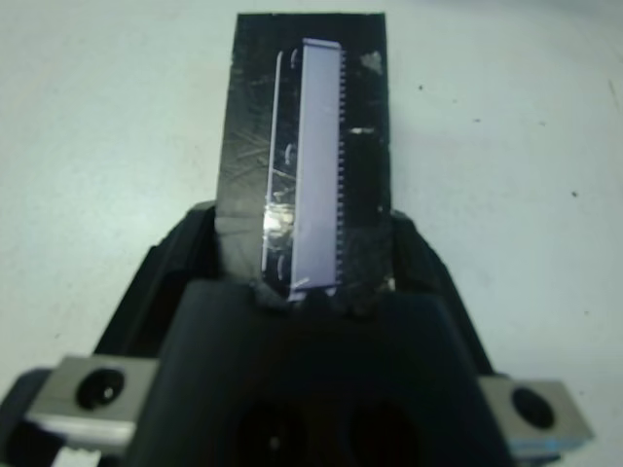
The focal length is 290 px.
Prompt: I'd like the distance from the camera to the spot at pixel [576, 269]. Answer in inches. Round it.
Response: 5 inches

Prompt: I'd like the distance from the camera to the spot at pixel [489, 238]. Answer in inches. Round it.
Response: 5 inches

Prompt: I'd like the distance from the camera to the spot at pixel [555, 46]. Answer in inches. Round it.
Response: 6 inches

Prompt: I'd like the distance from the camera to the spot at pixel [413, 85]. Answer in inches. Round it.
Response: 6 inches

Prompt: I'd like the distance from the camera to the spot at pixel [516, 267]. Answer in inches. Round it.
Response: 5 inches

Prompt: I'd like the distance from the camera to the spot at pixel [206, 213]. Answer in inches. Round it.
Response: 4 inches

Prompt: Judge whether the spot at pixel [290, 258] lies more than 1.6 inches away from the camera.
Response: yes

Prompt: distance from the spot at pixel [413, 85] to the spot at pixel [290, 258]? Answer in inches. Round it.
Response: 5 inches

